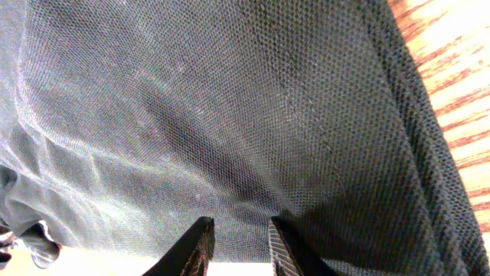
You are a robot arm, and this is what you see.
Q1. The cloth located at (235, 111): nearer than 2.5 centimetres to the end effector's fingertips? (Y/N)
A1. N

